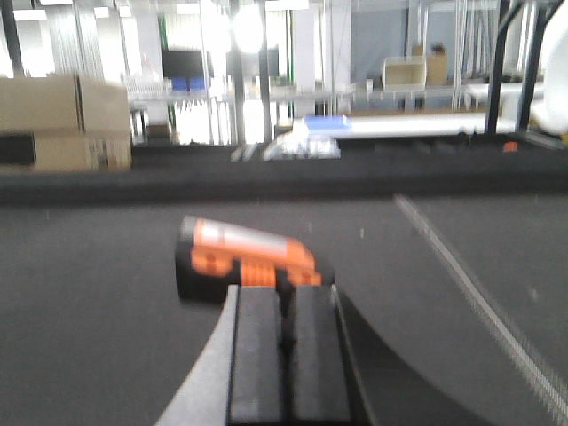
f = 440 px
Which is nearer in depth, the spot at (514,377) or the spot at (295,203)? Use a full sentence.
Answer:
Comparing the spot at (514,377) with the spot at (295,203), the nearer to the camera is the spot at (514,377).
At what distance from the camera does the spot at (358,256) appear? In inches, please. A rough figure will do. Use a full sentence.
Answer:
The spot at (358,256) appears at a camera distance of 26 inches.
The spot at (514,377) is how far from the spot at (315,183)? In inches, please. A rough figure will do. Reply in plain English.
Answer:
Straight-line distance, the spot at (315,183) to the spot at (514,377): 23 inches.
What's the range from the camera to the spot at (169,240)? In inches, please. A rough figure will do. Use a full sentence.
Answer:
Seen from the camera, the spot at (169,240) lies at a depth of 30 inches.
